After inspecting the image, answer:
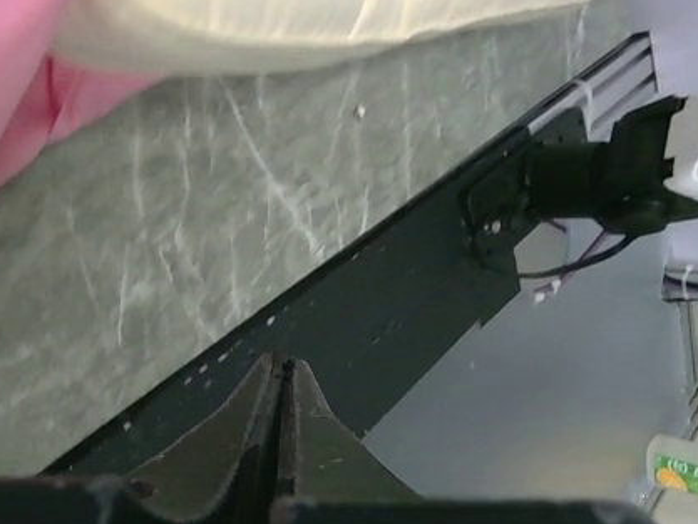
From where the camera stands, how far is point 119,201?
0.318 metres

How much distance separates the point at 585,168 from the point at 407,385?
0.219 meters

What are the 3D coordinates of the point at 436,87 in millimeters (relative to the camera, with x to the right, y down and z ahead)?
(63, -126, 487)

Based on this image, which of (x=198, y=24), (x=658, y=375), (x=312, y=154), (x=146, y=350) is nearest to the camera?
(x=198, y=24)

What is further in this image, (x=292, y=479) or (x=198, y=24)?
(x=198, y=24)

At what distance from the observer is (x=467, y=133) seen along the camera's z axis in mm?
520

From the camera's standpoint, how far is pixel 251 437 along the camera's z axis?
9.4 centimetres

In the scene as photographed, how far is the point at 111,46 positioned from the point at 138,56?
0.011 m

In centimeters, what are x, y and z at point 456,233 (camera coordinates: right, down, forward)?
(8.2, -2.1, 51.1)

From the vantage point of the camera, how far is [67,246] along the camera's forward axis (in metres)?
0.300

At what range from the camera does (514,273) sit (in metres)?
0.570

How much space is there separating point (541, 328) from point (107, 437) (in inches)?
16.80

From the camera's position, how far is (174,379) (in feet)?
1.131

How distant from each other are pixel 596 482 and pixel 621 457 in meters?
0.066

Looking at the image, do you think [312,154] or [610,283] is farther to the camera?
[610,283]

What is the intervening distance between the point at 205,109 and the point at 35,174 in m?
0.098

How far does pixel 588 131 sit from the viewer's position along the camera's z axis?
25.89 inches

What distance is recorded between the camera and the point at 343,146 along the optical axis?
0.425m

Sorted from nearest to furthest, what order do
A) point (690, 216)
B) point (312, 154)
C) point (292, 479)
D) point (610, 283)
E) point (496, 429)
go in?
point (292, 479), point (312, 154), point (690, 216), point (496, 429), point (610, 283)

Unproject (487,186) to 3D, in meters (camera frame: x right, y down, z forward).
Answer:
(0.108, -0.058, 0.524)

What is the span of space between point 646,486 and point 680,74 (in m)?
0.504

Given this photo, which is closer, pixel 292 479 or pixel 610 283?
pixel 292 479

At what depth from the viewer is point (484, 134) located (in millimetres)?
535
